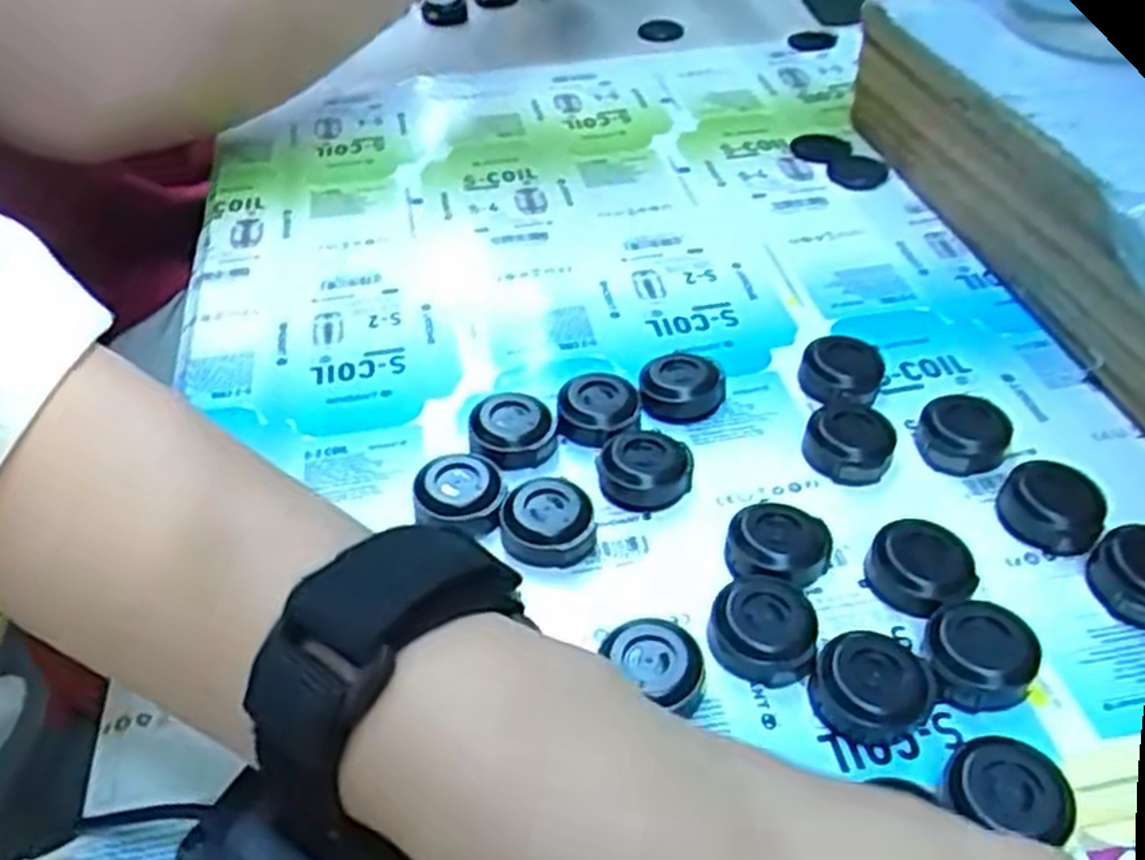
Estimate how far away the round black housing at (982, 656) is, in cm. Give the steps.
Edge pixels: (925, 650), (1041, 651)
True size ≈ 3.2 cm
Apparent size = √((1041 − 925)² + (651 − 650)²) = 116 px
Focal length ≈ 970 px
Depth = focal length × true size ÷ apparent size = 970 × 3.2 ÷ 116 = 26.8 cm
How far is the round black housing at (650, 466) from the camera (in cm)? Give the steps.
Edge pixels: (596, 470), (693, 470)
True size ≈ 3.3 cm
Apparent size = 693 − 596 = 97 px
Depth = focal length × true size ÷ apparent size = 970 × 3.3 ÷ 97 = 33.0 cm
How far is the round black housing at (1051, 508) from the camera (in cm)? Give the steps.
Edge pixels: (995, 508), (1107, 508)
True size ≈ 3.5 cm
Apparent size = 1107 − 995 = 112 px
Depth = focal length × true size ÷ apparent size = 970 × 3.5 ÷ 112 = 30.3 cm
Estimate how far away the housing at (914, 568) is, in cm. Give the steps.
Edge pixels: (864, 577), (978, 578)
True size ≈ 3.5 cm
Apparent size = √((978 − 864)² + (578 − 577)²) = 114 px
Depth = focal length × true size ÷ apparent size = 970 × 3.5 ÷ 114 = 29.8 cm
